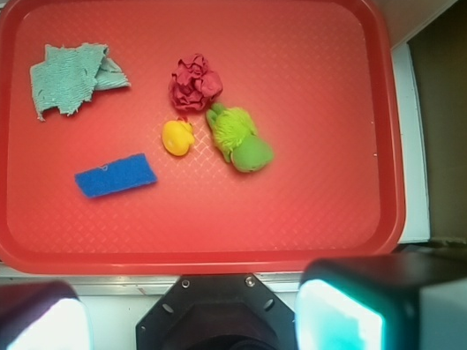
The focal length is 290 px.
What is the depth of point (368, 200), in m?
0.289
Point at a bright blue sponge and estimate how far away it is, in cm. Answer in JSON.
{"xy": [115, 175], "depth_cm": 26.8}
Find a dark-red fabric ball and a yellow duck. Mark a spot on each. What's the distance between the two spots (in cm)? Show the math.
Dark-red fabric ball: at (194, 83), depth: about 26.3 cm
Yellow duck: at (177, 137), depth: about 26.7 cm
Difference in the image plane: about 5.2 cm
Depth difference = 26.7 - 26.3 = 0.4 cm
Straight-line distance = sqrt(difference in the image plane^2 + depth difference^2) = sqrt(5.2^2 + 0.4^2) = 5.2 cm
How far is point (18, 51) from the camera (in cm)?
28.8
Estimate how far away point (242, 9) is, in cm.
29.6
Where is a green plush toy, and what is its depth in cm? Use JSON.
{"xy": [238, 140], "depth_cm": 25.9}
